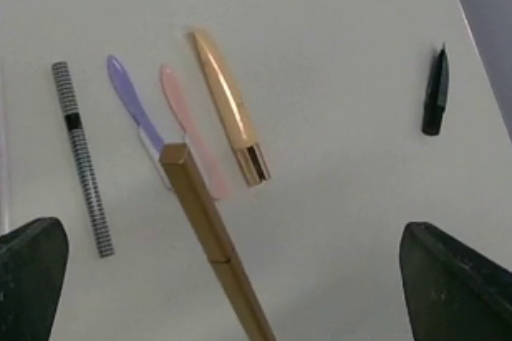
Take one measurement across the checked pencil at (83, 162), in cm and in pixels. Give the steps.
True size ~ 13.0 cm
Edges: (58, 62), (107, 258)
Apparent size = sqrt((107 - 58)**2 + (258 - 62)**2) = 202 px
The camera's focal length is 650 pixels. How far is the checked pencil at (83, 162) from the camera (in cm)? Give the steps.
Distance from the camera = focal length * true size / apparent size = 650 * 13.0 / 202 = 41.8 cm
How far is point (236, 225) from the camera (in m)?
0.476
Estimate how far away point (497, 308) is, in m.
0.093
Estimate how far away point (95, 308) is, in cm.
40.2
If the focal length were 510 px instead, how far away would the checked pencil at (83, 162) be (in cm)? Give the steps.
Distance from the camera = focal length * true size / apparent size = 510 * 13.0 / 202 = 32.8 cm
